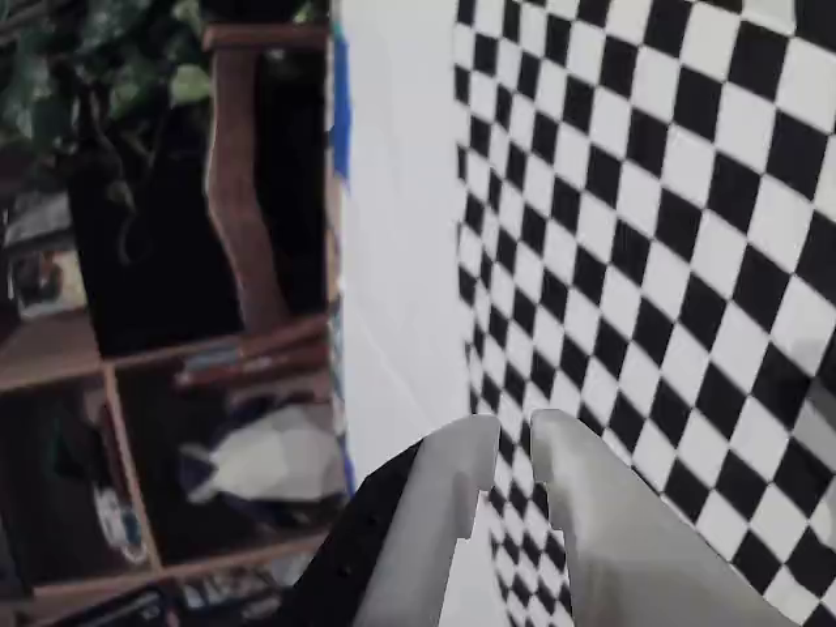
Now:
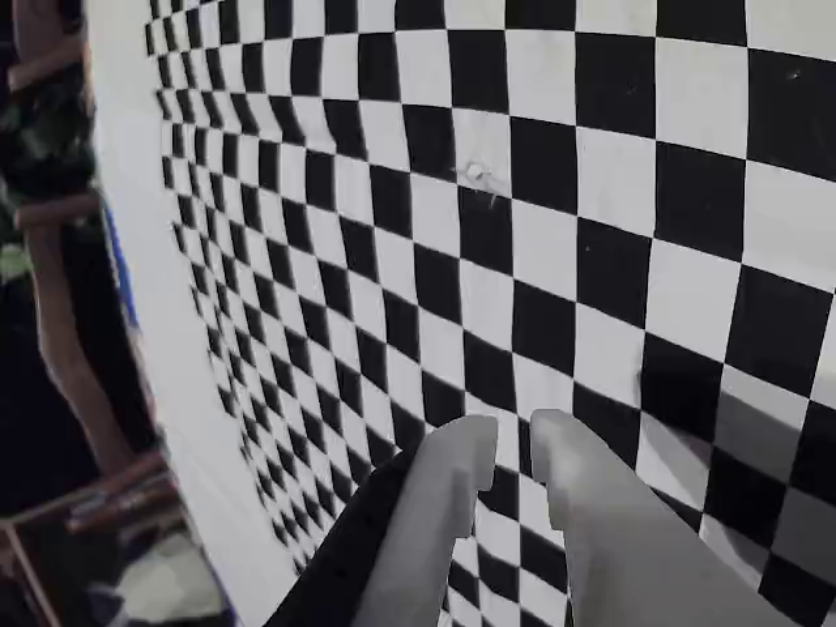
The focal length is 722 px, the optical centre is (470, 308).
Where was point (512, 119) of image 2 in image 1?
out of view
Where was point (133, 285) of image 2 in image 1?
[353, 130]
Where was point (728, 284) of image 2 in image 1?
out of view
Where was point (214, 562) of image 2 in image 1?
[354, 454]
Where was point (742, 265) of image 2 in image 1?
out of view
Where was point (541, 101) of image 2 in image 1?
out of view
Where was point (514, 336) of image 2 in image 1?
out of view
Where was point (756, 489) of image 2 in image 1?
out of view
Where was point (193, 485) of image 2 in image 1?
[363, 367]
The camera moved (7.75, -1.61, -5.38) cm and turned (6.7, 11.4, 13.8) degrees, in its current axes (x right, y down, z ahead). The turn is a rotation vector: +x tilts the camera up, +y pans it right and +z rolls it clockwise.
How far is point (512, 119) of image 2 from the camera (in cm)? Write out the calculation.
Same point in image 1: out of view, so can't triangulate
Depth ≈ 15.7 cm
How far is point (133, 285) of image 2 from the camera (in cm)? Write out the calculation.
Same point in image 1: (353, 130)
Lens distortion: too large to triangulate
Depth ≈ 52.3 cm
